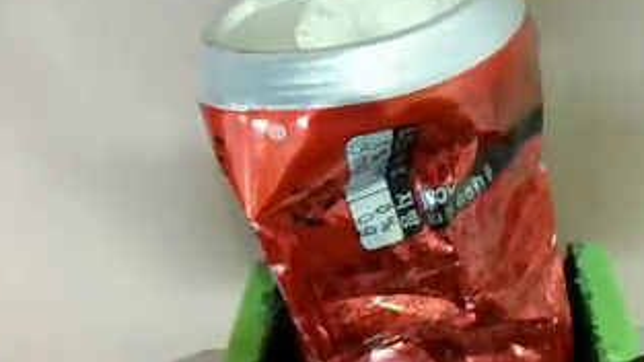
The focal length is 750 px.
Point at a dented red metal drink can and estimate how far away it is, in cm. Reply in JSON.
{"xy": [379, 159], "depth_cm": 10.3}
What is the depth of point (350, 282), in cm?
11.1
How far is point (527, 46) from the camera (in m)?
0.109
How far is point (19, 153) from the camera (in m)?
0.146
